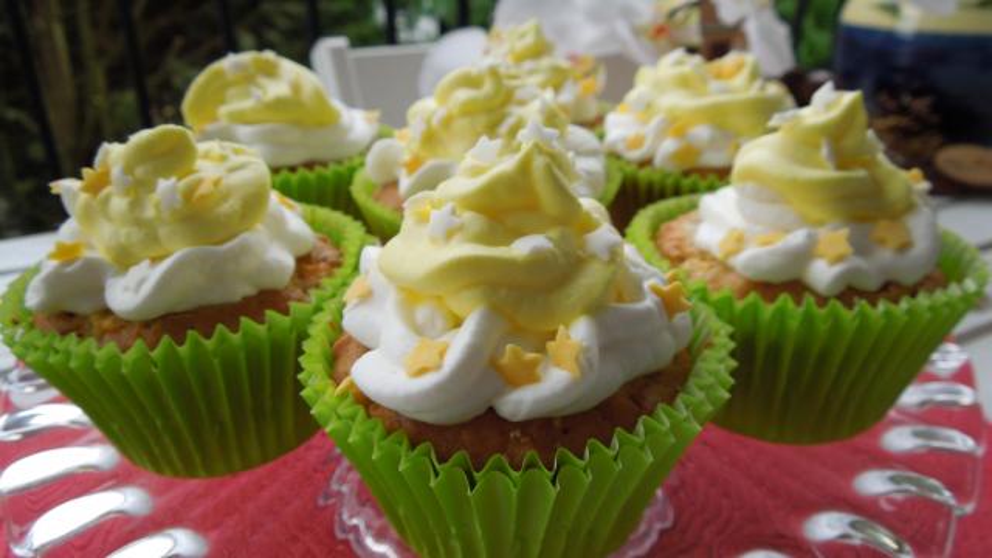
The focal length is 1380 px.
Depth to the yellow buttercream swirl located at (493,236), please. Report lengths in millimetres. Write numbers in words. two hundred twenty-four millimetres
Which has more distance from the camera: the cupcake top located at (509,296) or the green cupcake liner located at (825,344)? the green cupcake liner
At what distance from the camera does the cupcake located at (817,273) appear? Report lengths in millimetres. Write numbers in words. two hundred sixty-six millimetres
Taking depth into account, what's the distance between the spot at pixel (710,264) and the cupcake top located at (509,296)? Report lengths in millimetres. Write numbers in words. seventy-four millimetres
